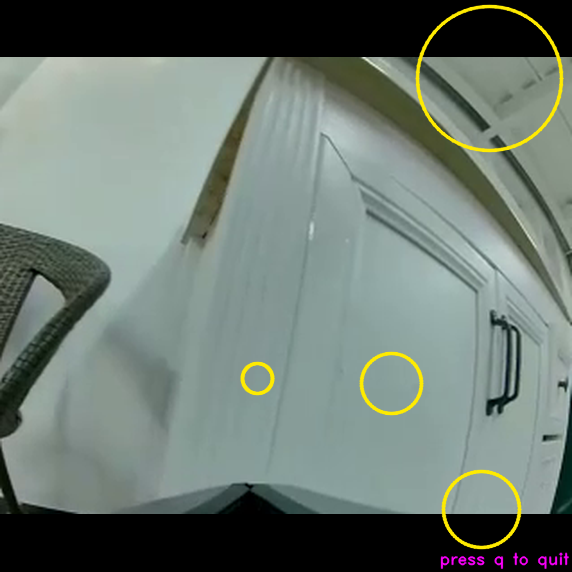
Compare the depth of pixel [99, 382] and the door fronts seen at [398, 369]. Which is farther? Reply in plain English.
In terms of distance to the camera, between pixel [99, 382] and the door fronts seen at [398, 369] the larger belongs to pixel [99, 382].
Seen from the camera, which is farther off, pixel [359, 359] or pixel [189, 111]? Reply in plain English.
Of pixel [359, 359] and pixel [189, 111], the one farther from the camera is pixel [189, 111].
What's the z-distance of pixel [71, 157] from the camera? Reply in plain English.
Pixel [71, 157] has a depth from the camera of 23.5 inches.
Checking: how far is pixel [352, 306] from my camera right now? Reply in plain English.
Measured from the camera, pixel [352, 306] is 7.4 inches away.
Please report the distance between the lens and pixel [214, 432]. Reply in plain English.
Pixel [214, 432] appears at a camera distance of 4.7 inches.
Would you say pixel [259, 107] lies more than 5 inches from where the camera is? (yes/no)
Yes.
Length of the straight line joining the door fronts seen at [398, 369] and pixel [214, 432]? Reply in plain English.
A straight line from the door fronts seen at [398, 369] to pixel [214, 432] would be 5.9 inches long.
